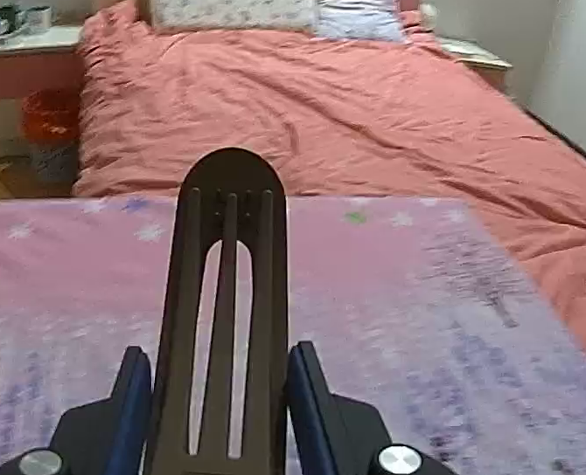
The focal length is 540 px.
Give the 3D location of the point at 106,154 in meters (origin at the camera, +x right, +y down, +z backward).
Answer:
(-0.409, -0.184, -1.127)

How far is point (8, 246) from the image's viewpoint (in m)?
0.382

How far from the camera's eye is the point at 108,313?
1.136ft

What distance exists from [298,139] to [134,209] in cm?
84.5

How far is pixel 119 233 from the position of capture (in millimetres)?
421

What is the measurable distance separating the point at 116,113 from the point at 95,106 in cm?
12.0

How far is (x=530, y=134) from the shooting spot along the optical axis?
158.3 cm

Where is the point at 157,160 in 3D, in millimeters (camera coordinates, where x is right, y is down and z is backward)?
(-278, -161, -1083)

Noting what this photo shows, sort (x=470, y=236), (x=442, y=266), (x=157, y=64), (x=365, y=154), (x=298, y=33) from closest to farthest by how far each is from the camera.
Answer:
(x=442, y=266) → (x=470, y=236) → (x=365, y=154) → (x=157, y=64) → (x=298, y=33)

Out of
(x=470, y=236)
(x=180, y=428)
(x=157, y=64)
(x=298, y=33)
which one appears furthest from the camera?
(x=298, y=33)

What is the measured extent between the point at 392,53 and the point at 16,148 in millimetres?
1525

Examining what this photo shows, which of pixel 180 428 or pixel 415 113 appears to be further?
pixel 415 113

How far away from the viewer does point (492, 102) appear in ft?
5.773

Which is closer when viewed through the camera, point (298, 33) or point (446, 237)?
point (446, 237)

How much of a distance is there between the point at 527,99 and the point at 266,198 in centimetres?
343.3

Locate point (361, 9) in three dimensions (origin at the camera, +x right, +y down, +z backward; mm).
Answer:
(312, -966, -2135)

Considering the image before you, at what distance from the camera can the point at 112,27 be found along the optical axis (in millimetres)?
1698

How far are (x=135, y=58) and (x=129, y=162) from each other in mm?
604

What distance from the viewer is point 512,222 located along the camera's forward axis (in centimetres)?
110.0

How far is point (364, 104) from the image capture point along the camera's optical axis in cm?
154.8

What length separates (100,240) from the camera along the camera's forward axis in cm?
41.0

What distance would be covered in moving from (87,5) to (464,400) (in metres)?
2.178

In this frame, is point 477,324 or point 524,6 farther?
point 524,6
